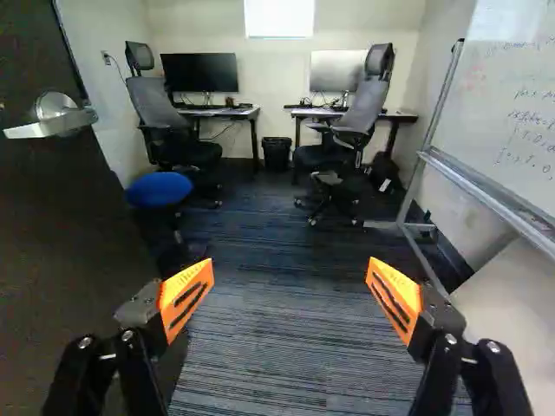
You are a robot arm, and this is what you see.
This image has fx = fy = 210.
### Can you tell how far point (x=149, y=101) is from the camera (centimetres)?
Roughly 167.4 centimetres

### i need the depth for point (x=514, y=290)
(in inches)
Roughly 32.1 inches

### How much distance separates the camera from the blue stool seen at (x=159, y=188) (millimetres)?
Roughly 1063 millimetres

